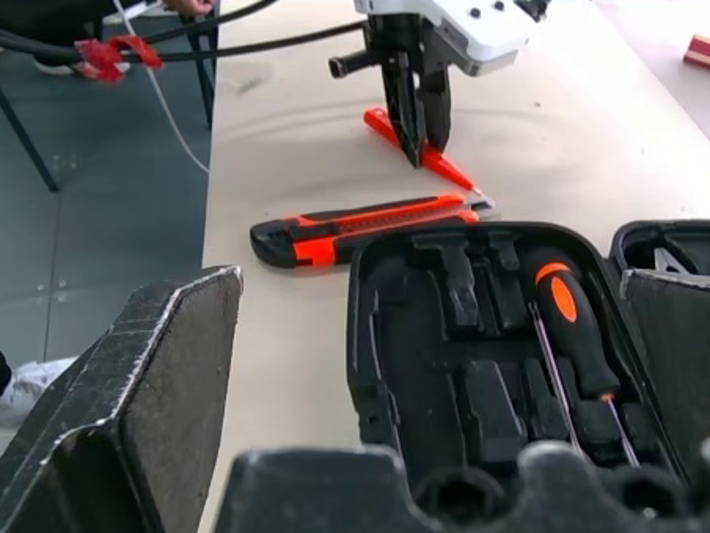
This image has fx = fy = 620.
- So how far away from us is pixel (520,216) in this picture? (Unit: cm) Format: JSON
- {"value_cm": 37.4}
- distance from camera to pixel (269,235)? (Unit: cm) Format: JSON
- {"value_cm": 35.7}
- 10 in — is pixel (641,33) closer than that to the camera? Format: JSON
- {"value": false}
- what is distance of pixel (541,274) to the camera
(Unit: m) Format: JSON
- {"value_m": 0.327}
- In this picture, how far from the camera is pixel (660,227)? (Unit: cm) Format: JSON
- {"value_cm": 34.6}
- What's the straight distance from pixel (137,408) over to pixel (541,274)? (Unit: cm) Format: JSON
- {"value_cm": 29.0}
